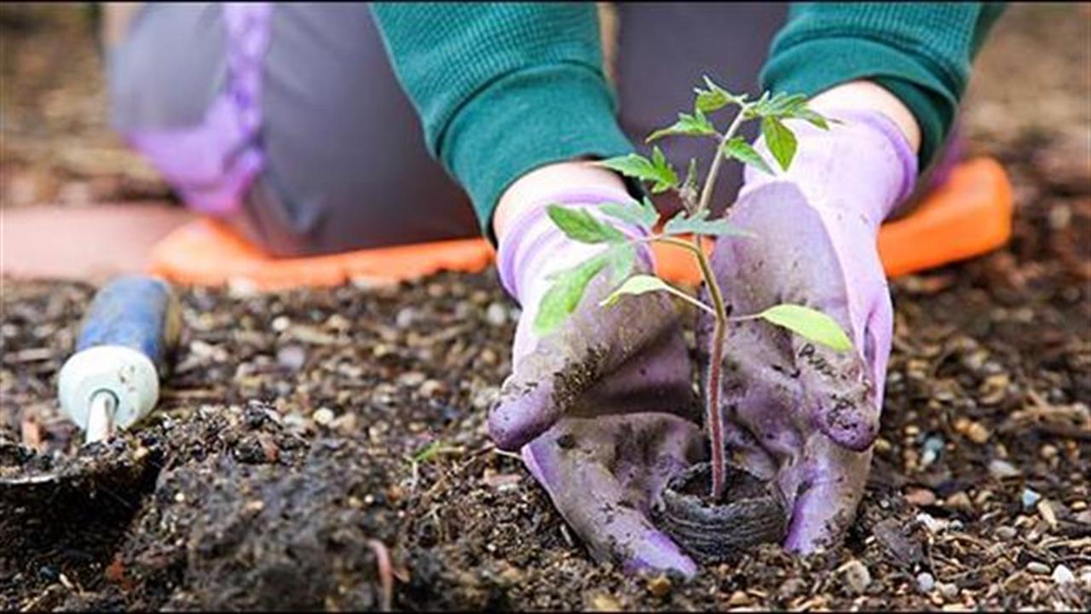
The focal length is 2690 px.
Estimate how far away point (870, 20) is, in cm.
135.0
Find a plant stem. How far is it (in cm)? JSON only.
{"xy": [719, 321], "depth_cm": 102.7}
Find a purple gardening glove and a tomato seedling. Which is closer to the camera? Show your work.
Purple gardening glove: pixel (834, 278), depth ≈ 113.4 cm
Tomato seedling: pixel (682, 228), depth ≈ 99.6 cm
Depths: 99.6 < 113.4
Closer: tomato seedling
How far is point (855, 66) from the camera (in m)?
1.32
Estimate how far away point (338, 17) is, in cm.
169.3
